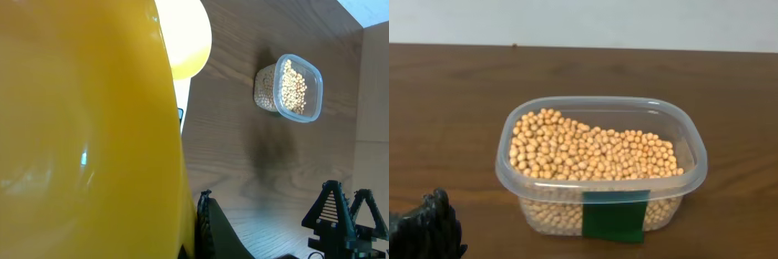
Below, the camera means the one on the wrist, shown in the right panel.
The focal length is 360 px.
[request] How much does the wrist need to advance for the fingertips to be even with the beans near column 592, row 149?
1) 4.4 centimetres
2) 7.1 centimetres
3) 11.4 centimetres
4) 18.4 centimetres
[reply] 4
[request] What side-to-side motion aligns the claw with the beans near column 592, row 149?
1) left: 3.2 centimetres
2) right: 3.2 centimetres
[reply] 1
